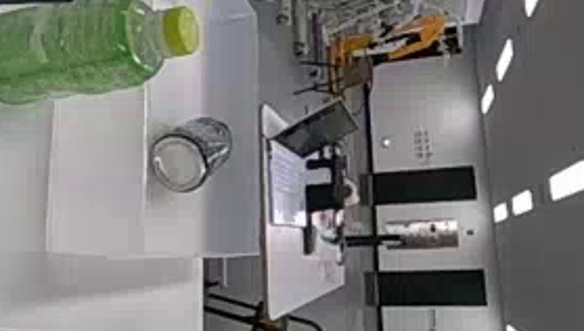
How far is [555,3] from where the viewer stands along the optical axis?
4.747 m

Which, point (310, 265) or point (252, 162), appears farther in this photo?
point (310, 265)

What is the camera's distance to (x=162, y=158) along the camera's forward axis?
47.9 cm

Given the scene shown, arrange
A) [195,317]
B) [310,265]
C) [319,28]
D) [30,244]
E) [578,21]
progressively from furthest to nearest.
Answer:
1. [319,28]
2. [578,21]
3. [310,265]
4. [195,317]
5. [30,244]

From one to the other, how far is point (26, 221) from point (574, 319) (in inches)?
222.80

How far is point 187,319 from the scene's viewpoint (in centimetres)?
55.9

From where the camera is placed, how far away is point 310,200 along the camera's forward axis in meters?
1.625

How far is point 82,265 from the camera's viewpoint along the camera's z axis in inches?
15.40

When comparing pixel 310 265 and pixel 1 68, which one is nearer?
pixel 1 68

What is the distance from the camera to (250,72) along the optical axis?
61.4cm

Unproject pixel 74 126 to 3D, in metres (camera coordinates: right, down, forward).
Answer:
(-0.170, -0.030, 0.355)

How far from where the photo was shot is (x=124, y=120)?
333mm

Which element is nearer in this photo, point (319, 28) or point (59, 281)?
point (59, 281)

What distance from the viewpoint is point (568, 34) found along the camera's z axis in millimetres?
4464

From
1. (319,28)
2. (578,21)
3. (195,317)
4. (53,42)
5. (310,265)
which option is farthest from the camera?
(319,28)

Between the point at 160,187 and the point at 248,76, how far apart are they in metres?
0.201

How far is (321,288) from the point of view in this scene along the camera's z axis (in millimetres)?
1765

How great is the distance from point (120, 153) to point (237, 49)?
33.0 centimetres

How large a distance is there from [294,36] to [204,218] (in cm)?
417.6

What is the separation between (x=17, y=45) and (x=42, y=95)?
0.036m

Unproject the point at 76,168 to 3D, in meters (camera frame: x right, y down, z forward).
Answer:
(-0.167, 0.002, 0.351)

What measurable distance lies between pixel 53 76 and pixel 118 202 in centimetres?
9.8

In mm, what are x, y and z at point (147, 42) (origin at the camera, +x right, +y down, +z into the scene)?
(-89, -75, 279)
